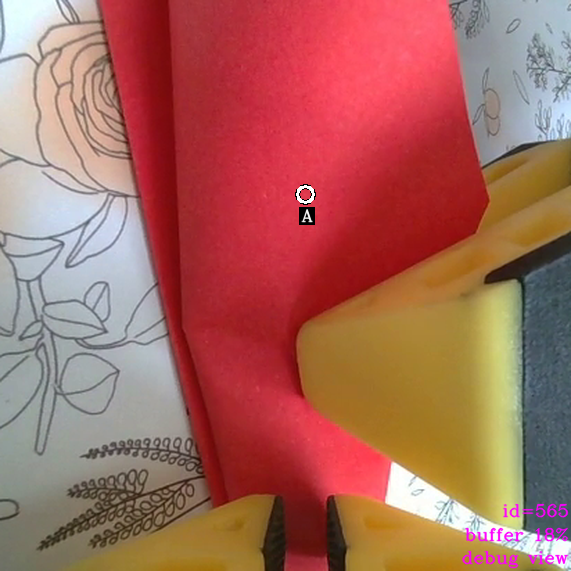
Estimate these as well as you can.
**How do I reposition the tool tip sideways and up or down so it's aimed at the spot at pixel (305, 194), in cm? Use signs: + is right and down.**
0.0, -5.3

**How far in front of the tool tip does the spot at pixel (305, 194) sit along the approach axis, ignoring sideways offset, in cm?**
1.5

